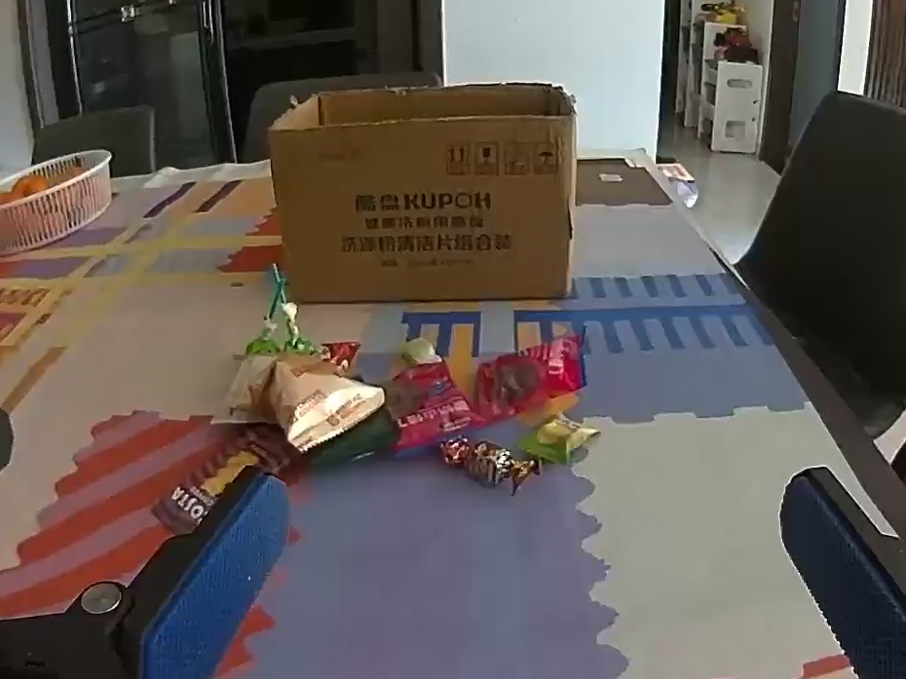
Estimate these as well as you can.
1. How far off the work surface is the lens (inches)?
9.4 inches
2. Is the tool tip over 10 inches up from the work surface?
no
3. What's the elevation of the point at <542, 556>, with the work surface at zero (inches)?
0.0 inches
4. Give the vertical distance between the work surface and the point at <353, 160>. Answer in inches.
4.9 inches
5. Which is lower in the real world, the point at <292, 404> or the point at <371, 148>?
the point at <292, 404>
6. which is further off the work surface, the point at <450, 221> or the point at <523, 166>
the point at <523, 166>
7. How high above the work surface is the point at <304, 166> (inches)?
4.8 inches
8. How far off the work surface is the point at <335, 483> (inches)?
0.0 inches
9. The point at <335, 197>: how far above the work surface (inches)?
3.8 inches
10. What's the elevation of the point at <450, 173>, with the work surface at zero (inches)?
4.4 inches
